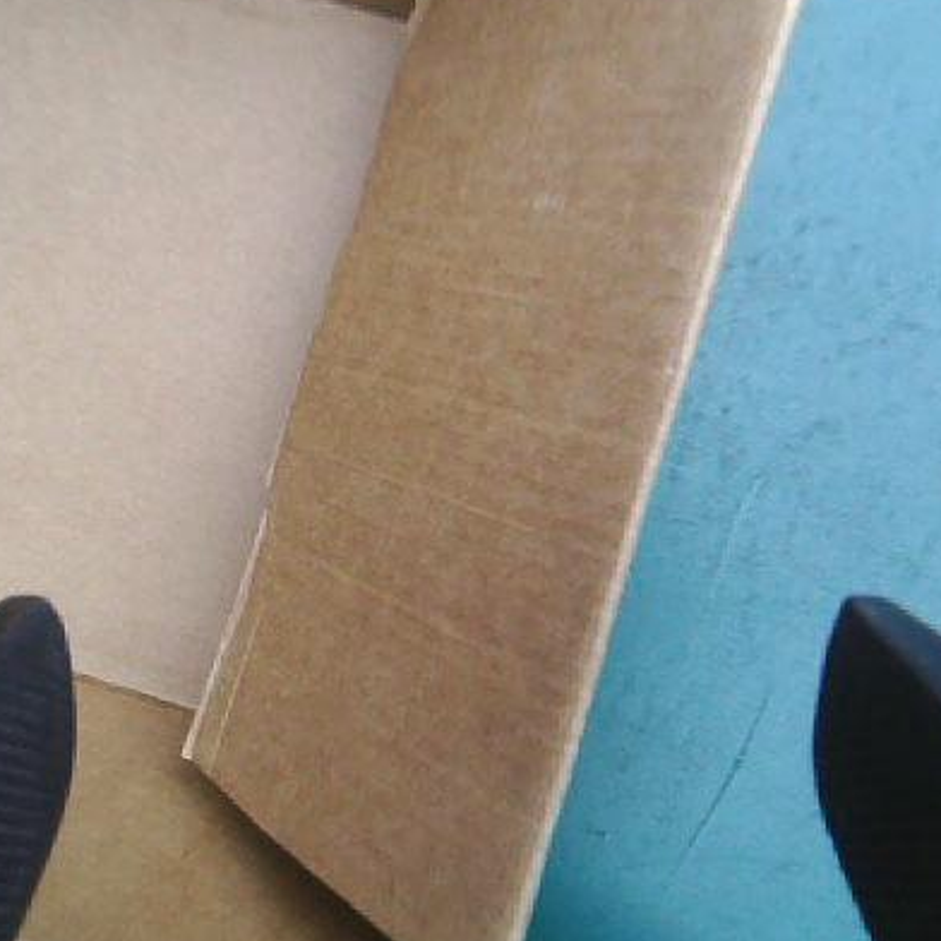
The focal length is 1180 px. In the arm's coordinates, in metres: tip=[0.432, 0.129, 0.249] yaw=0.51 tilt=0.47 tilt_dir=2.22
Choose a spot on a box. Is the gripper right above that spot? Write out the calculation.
Box: at (219, 234)
Going straight down, the gripper lands at: (461, 618)
Gap right in the image ≈ -0.066 m
Gap up in the image ≈ 0.084 m
Image right, in the arm's axes = (cos(yaw), sin(yaw)) = (cos(0.51), sin(0.51)) = (0.873, 0.488)
Image up, in the arm's axes = (-sin(yaw), cos(yaw)) = (-0.488, 0.873)
Move = gap right × image right + gap up × image up = -0.066 × (0.873, 0.488) + 0.084 × (-0.488, 0.873) = (-0.099, 0.041) m
Target = tip + move = (0.432, 0.129) + (-0.099, 0.041) = (0.333, 0.170) m
Length of the move = √((-0.099)² + 0.041²) = 0.107 m
Lined up (within 0.02 m)? 0.107 ≥ 0.02, so no
